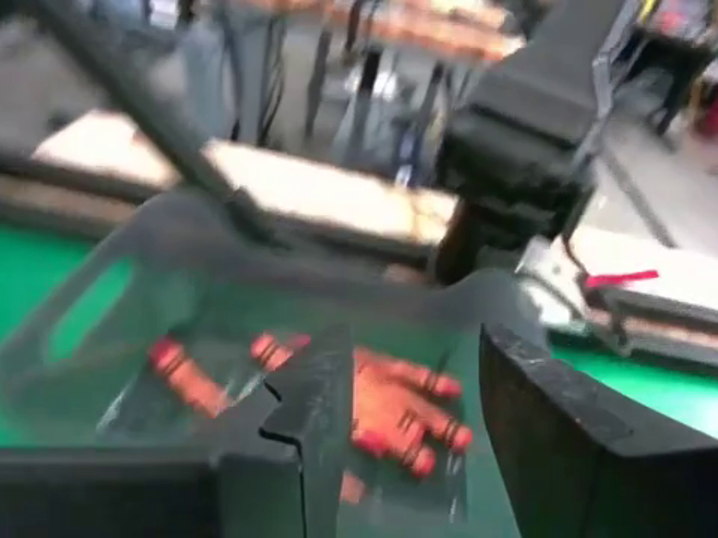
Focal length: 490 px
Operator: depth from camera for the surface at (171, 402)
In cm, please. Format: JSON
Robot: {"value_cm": 23.9}
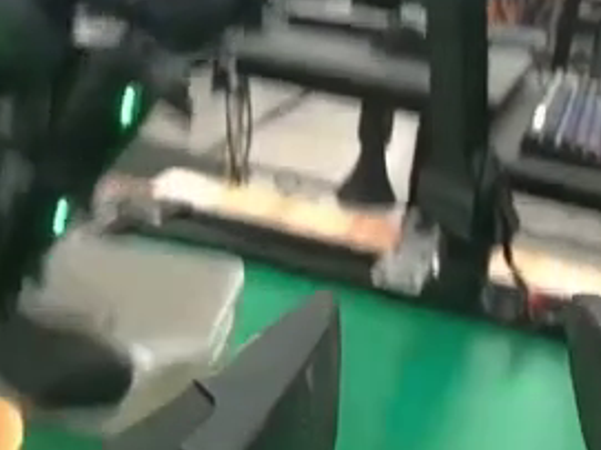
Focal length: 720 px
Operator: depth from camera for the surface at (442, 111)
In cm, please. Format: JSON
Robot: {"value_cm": 60.8}
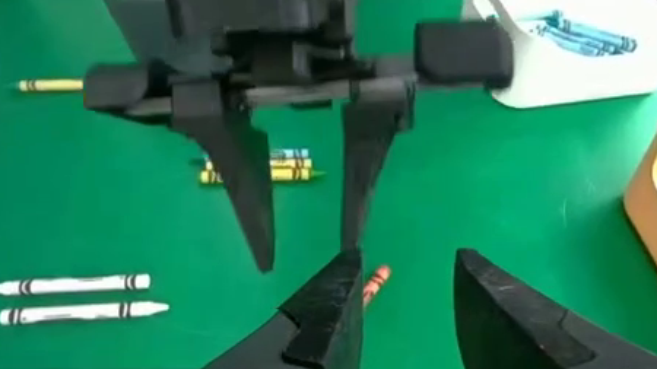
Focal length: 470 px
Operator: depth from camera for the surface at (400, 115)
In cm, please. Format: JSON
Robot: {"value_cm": 19.7}
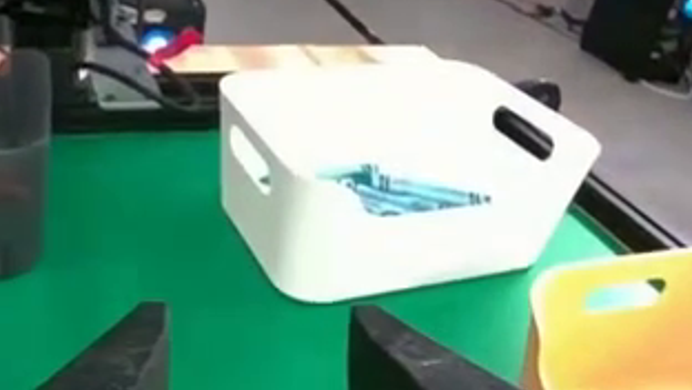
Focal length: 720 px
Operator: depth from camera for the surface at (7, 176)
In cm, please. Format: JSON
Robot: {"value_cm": 32.6}
